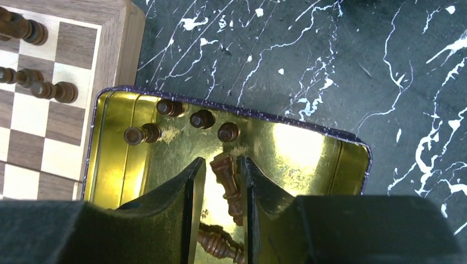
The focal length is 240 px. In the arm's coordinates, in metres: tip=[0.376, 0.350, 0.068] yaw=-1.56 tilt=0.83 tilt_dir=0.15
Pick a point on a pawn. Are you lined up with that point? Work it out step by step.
Pawn: at (62, 91)
Going straight down, the gripper lands at: (228, 155)
Offset right in the picture ≈ -0.116 m
Offset up in the picture ≈ 0.047 m
Picture right, in the arm's axes = (cos(yaw), sin(yaw)) = (cos(-1.56), sin(-1.56)) = (0.011, -1.000)
Picture up, in the arm's axes = (-sin(yaw), cos(yaw)) = (1.000, 0.011)
Move = offset right × picture right + offset up × picture up = -0.116 × (0.011, -1.000) + 0.047 × (1.000, 0.011) = (0.046, 0.117) m
Target = tip + move = (0.376, 0.350) + (0.046, 0.117) = (0.422, 0.467) m
Distance to move = √(0.046² + 0.117²) = 0.126 m
Lined up (within 0.02 m)? 0.126 ≥ 0.02, so no
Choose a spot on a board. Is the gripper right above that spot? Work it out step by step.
Board: at (85, 57)
Going straight down, the gripper lands at: (228, 155)
Offset right in the picture ≈ -0.106 m
Offset up in the picture ≈ 0.073 m
Picture right, in the arm's axes = (cos(yaw), sin(yaw)) = (cos(-1.56), sin(-1.56)) = (0.011, -1.000)
Picture up, in the arm's axes = (-sin(yaw), cos(yaw)) = (1.000, 0.011)
Move = offset right × picture right + offset up × picture up = -0.106 × (0.011, -1.000) + 0.073 × (1.000, 0.011) = (0.072, 0.107) m
Target = tip + move = (0.376, 0.350) + (0.072, 0.107) = (0.448, 0.457) m
Distance to move = √(0.072² + 0.107²) = 0.129 m
Lined up (within 0.02 m)? 0.129 ≥ 0.02, so no
